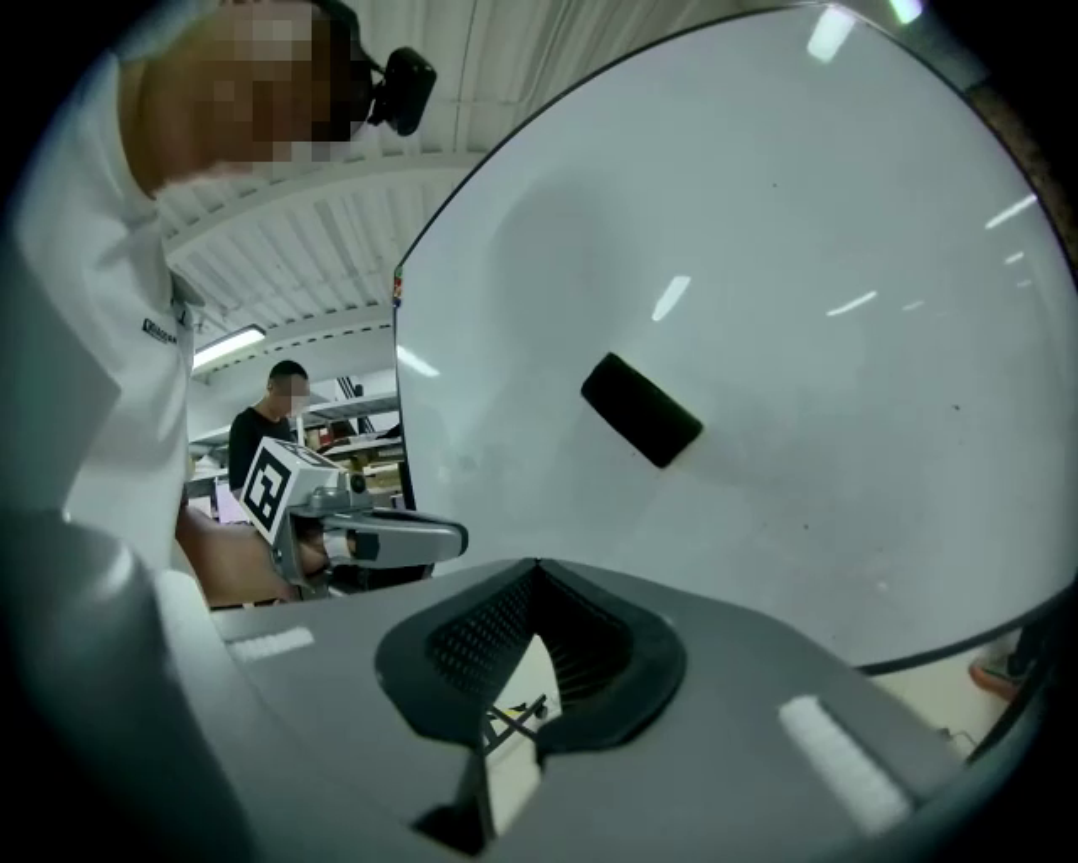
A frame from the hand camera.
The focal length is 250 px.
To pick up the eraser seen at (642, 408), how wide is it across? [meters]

0.061 meters

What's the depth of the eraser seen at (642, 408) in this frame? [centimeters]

24.4 centimeters

